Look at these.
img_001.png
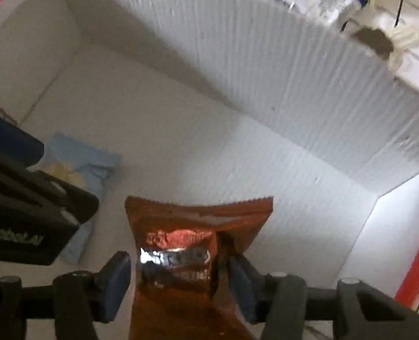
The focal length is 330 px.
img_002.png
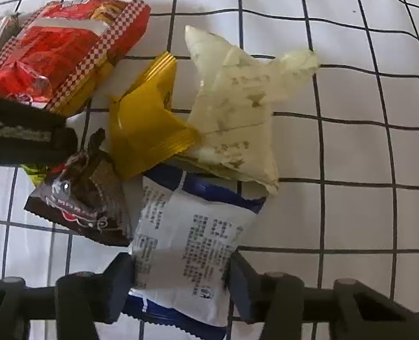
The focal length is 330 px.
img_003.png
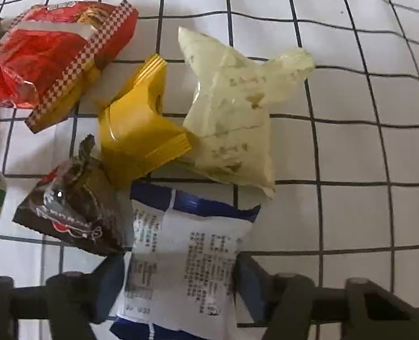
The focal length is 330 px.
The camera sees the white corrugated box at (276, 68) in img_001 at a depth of 170 millimeters.
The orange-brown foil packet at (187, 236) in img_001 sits 140 millimeters from the camera.
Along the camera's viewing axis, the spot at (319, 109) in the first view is 177 millimeters out.
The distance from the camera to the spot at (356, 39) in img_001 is 253 millimeters.
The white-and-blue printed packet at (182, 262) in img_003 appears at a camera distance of 133 millimeters.
